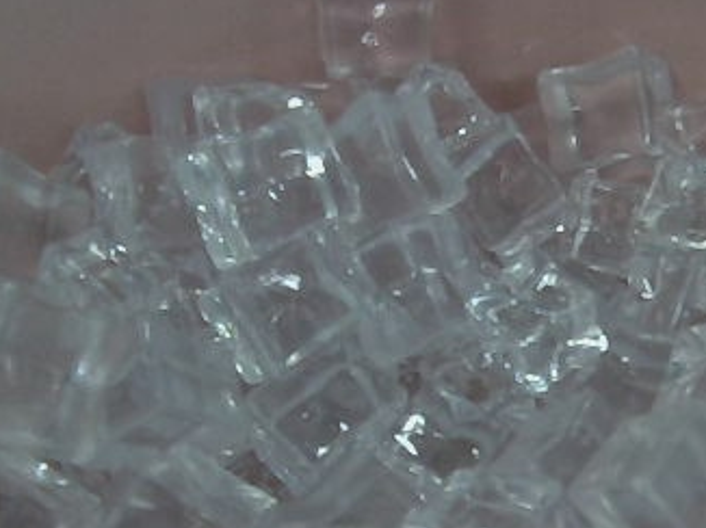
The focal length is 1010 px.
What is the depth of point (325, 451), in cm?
17.5
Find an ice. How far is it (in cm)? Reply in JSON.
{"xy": [375, 7], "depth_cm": 22.2}
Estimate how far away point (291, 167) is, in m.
0.190
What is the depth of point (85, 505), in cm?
15.8
